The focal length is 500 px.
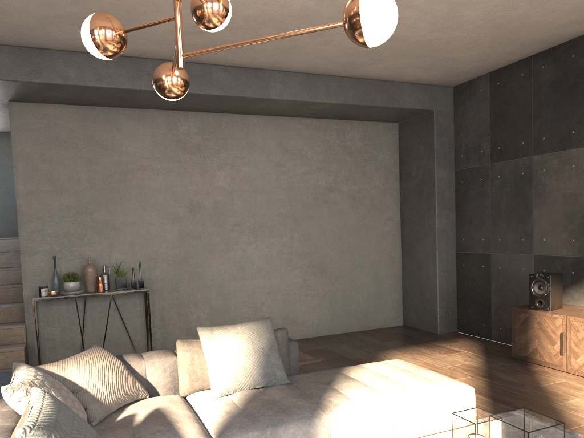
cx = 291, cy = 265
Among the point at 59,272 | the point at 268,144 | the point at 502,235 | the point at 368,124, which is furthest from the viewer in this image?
the point at 368,124

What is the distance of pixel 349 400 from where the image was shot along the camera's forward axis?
300 cm

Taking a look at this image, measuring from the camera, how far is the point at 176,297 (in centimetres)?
572

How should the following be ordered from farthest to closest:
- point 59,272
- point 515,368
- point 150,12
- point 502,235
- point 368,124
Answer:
point 368,124
point 502,235
point 59,272
point 515,368
point 150,12

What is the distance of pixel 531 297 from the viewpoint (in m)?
4.71

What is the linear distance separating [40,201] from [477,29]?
14.6 ft

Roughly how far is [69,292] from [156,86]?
10.1 feet

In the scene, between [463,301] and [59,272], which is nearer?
[59,272]

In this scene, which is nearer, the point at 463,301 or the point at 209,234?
the point at 209,234

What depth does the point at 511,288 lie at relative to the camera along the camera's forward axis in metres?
5.56

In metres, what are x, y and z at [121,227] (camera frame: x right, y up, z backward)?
(-1.85, 0.41, -5.45)

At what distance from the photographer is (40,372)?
8.56ft

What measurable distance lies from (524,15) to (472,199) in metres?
2.29

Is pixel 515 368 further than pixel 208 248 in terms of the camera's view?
No

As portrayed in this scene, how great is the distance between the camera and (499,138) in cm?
558

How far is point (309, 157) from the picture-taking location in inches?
247

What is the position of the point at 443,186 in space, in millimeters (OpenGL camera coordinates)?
(1874, 967, -6211)

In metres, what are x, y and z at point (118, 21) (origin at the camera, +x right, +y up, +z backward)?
(-0.75, 1.05, -2.17)

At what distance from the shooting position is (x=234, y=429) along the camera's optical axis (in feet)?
8.75

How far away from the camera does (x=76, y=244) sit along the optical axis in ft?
17.3

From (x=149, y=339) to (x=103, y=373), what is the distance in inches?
103

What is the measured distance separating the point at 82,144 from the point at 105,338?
2073mm

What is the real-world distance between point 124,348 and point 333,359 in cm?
230
